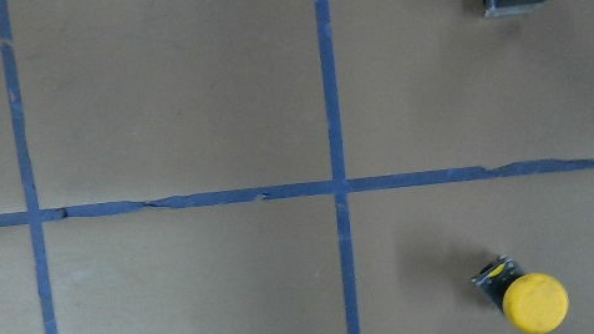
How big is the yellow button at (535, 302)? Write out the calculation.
Real size ≈ 3.9 cm
Opposite edges: (514, 281), (558, 325)
Size in pixels = √((558 - 514)² + (325 - 281)²) = 62 px
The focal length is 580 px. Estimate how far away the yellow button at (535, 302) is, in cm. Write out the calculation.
Distance = focal length · real size / size in pixels = 580 · 3.9 / 62 = 36.5 cm
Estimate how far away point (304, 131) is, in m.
0.431
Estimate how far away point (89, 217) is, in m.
0.450
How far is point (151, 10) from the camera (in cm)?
42.8
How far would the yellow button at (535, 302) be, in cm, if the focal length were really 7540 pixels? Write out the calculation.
Distance = focal length · real size / size in pixels = 7540 · 3.9 / 62 = 474.3 cm
